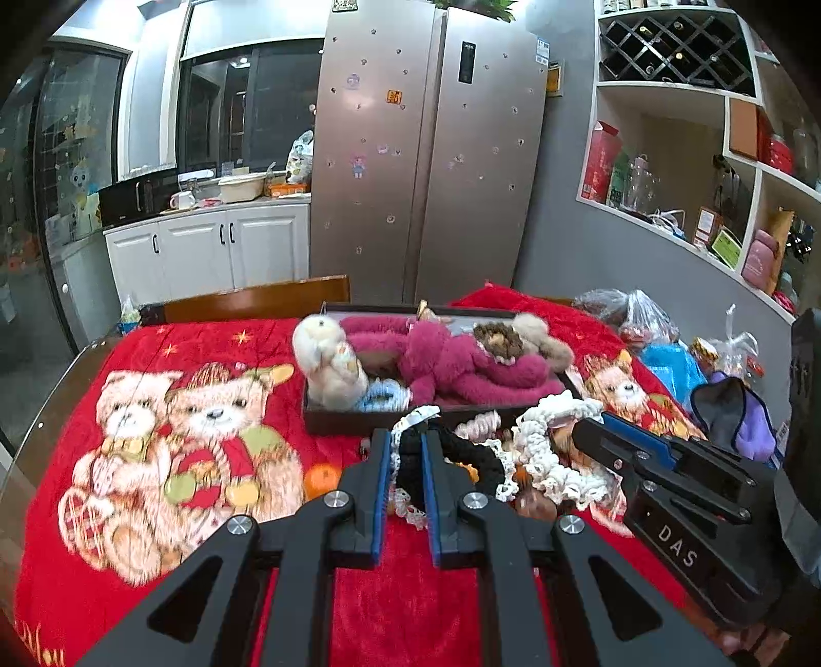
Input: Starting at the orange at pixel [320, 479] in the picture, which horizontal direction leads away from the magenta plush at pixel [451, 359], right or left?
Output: left
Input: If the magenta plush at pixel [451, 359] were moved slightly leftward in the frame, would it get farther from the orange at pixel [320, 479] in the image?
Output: no
